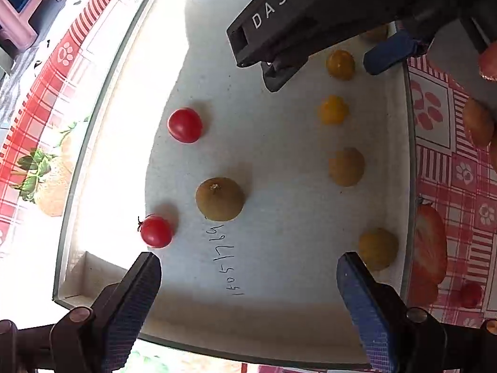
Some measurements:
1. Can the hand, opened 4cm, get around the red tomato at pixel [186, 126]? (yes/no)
yes
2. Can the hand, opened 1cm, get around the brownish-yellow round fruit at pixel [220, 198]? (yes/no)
no
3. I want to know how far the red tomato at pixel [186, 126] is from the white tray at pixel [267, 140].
The red tomato at pixel [186, 126] and the white tray at pixel [267, 140] sit about 5.5cm from each other.
